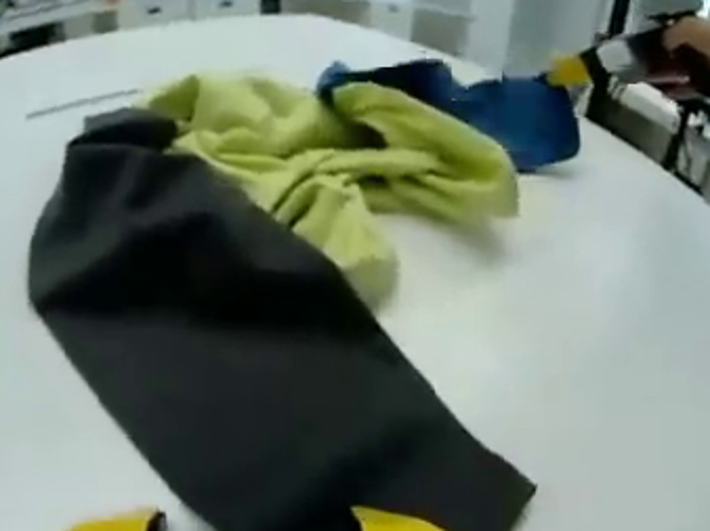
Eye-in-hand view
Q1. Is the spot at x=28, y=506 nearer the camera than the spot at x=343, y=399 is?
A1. Yes

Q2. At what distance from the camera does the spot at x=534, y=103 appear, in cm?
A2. Around 36.0 cm

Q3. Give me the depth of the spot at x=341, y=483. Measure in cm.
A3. Around 12.1 cm

